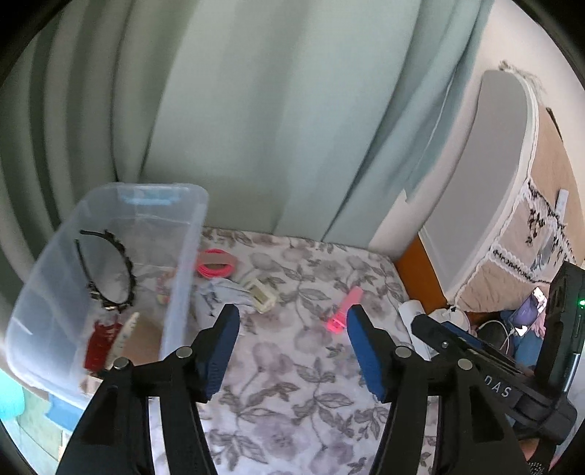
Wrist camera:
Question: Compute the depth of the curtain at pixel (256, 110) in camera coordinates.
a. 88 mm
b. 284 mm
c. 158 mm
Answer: b

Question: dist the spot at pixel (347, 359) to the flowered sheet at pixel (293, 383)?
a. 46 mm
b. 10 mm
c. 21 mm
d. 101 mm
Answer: d

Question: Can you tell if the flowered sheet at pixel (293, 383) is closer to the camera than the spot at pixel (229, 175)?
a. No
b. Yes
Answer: b

